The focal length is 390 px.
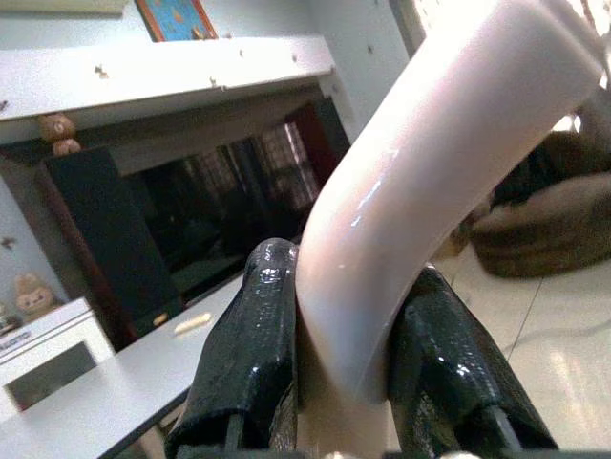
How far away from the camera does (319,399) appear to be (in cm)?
7.3

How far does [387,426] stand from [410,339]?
2.8cm

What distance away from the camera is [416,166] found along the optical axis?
0.197ft

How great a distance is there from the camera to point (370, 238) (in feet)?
0.20

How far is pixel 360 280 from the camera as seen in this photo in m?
0.06

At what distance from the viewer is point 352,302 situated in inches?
2.55

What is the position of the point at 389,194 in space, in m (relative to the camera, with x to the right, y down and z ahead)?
(0.013, -0.005, 0.061)

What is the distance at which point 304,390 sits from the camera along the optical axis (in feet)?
0.24

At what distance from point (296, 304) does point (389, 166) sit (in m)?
0.03

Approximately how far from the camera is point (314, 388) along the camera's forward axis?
0.07m

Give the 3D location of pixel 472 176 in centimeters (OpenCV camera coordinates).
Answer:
(2.6, -0.8, 6.1)

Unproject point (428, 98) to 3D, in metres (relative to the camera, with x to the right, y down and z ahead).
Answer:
(0.019, -0.020, 0.060)

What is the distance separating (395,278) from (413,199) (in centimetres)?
1.3

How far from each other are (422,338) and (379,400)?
0.02m

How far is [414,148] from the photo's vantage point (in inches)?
2.36

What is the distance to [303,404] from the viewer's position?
0.246 feet

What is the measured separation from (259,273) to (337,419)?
3.2 cm
